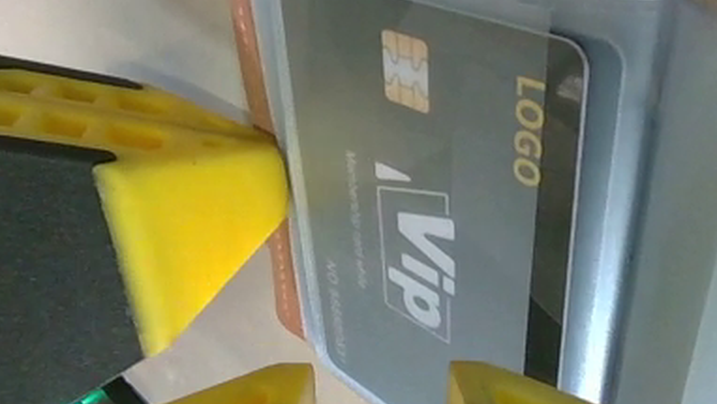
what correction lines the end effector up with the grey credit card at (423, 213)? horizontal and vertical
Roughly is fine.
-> 1 cm to the right, 1 cm up
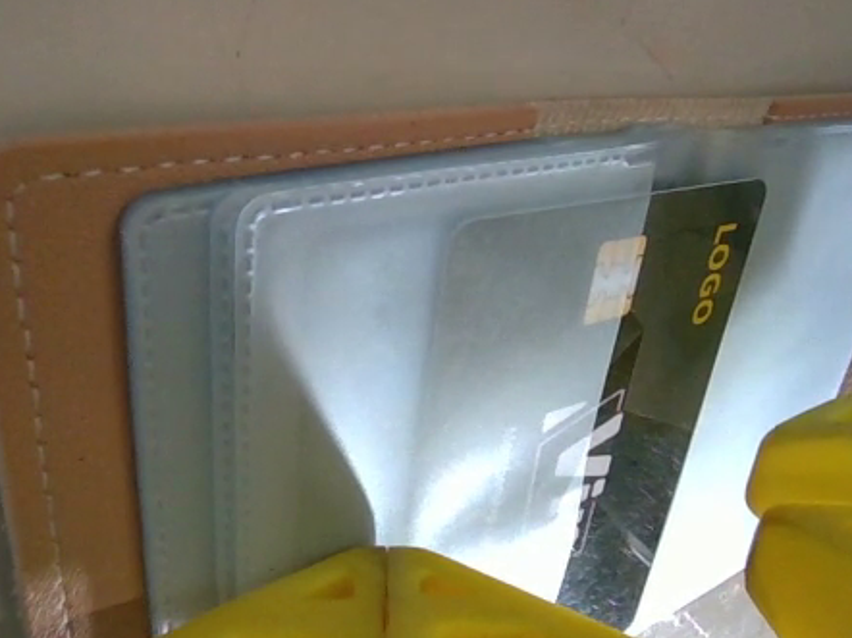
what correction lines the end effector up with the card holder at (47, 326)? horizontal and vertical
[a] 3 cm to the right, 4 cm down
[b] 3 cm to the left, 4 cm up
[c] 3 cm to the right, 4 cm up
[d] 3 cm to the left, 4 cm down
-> b
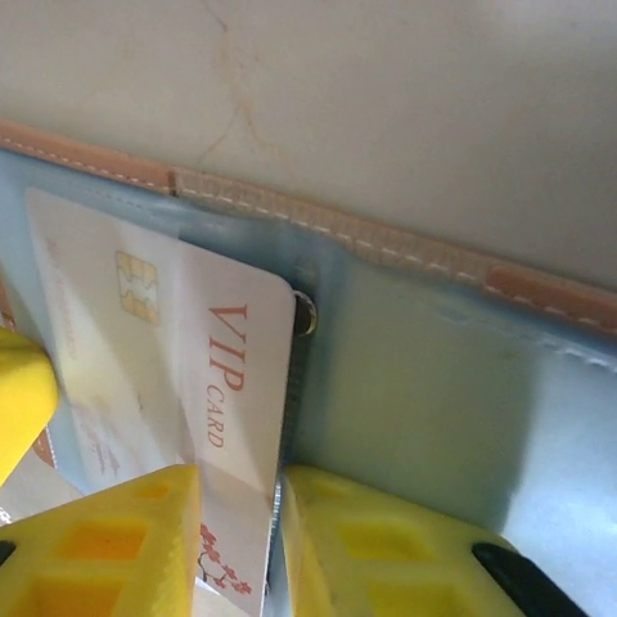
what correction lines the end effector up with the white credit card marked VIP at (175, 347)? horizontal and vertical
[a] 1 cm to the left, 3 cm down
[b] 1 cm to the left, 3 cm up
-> b
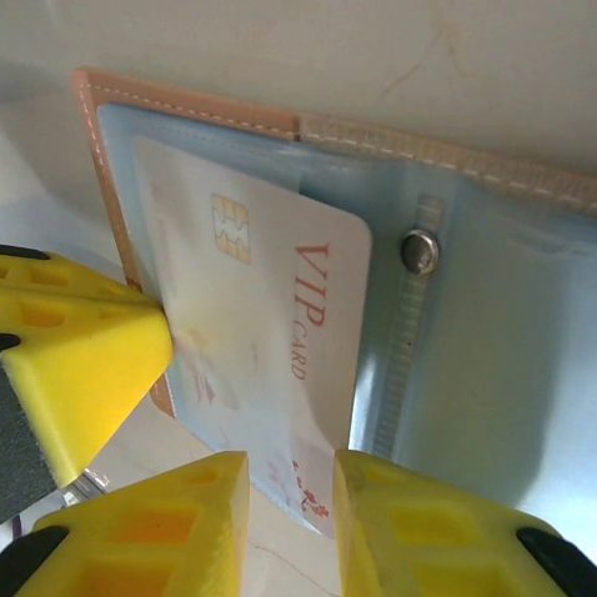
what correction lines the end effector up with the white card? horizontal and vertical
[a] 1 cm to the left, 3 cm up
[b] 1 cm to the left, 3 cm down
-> a
